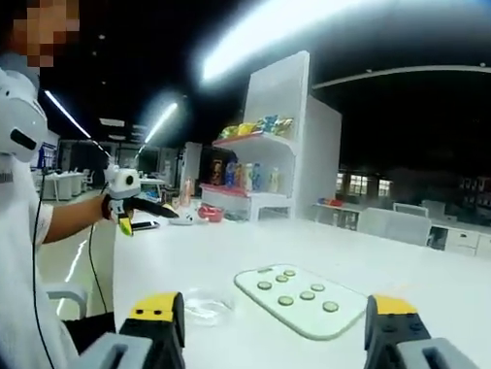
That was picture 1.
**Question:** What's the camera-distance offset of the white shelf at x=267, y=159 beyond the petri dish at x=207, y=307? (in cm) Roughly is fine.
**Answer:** Around 119 centimetres, I think.

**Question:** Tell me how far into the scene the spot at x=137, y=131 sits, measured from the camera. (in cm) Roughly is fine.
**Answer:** 596 centimetres.

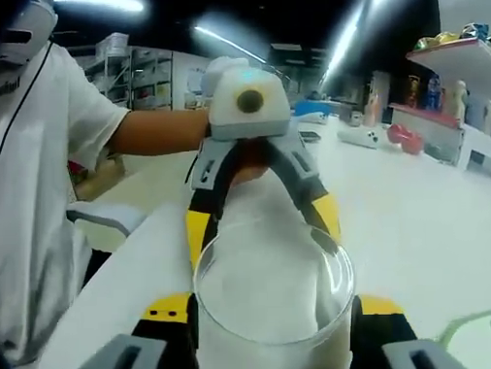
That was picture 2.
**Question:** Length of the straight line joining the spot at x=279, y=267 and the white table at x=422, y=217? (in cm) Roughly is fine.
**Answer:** Roughly 21 centimetres.

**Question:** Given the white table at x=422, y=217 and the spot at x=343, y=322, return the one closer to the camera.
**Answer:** Going with the spot at x=343, y=322.

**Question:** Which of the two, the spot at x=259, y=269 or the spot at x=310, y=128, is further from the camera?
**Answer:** The spot at x=310, y=128 is further.

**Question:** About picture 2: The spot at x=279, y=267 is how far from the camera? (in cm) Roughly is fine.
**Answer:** Around 14 centimetres.

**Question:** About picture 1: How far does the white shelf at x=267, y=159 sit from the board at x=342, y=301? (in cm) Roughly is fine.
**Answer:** Around 126 centimetres.

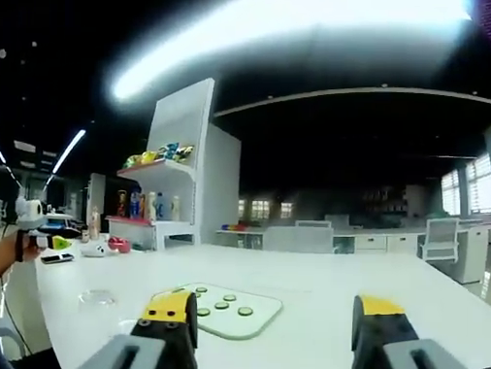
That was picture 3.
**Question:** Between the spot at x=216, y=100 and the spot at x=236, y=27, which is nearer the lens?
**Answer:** The spot at x=236, y=27, it seems.

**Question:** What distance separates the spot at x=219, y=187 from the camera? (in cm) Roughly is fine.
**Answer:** It's 374 centimetres away.

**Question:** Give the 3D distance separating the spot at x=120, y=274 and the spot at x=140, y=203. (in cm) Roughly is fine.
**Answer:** It's about 80 centimetres.

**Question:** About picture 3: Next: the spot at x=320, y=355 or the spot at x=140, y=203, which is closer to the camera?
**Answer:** The spot at x=320, y=355 sits closer.

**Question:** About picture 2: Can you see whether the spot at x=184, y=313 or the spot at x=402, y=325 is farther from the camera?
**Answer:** My answer is the spot at x=184, y=313.

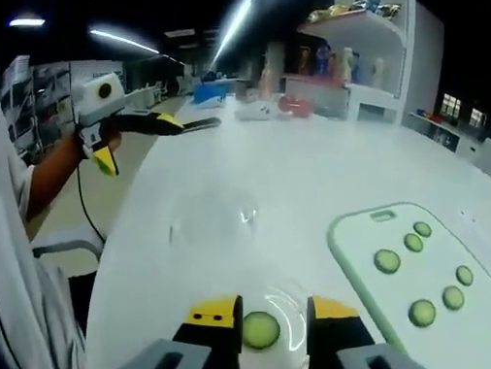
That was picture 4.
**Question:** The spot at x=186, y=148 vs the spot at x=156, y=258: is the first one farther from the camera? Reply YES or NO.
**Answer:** YES

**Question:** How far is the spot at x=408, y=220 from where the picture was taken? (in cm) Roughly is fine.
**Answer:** 22 centimetres or so.

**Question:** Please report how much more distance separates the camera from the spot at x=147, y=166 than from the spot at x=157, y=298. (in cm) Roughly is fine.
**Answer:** Close to 25 centimetres.

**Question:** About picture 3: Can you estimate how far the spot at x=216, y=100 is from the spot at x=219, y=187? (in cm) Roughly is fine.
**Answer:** I'd say 156 centimetres.

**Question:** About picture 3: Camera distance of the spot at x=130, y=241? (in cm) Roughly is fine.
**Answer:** The depth is 117 centimetres.

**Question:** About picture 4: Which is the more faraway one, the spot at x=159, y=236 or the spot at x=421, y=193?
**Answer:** The spot at x=421, y=193, by depth.

